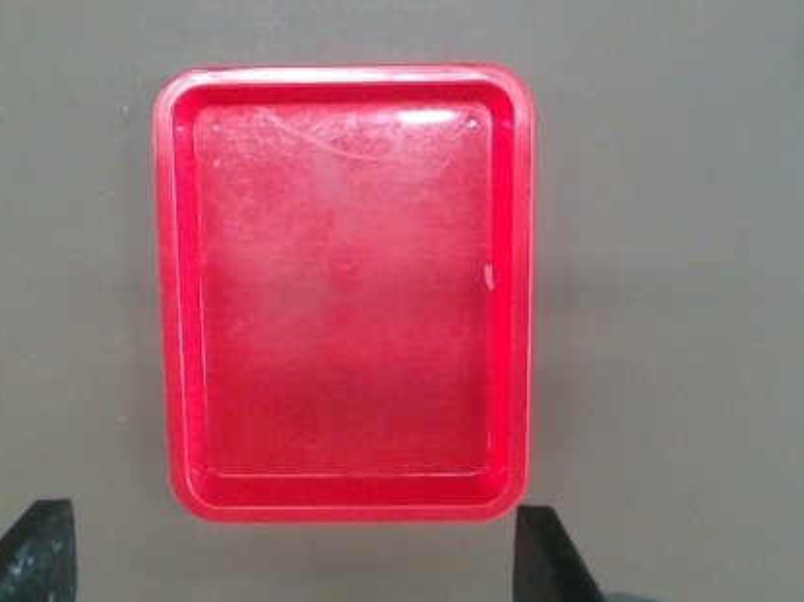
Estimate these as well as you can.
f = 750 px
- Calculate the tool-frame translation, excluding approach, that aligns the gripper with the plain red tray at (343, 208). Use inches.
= right by 0.3, up by 1.7
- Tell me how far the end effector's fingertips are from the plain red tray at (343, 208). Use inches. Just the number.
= 16.0
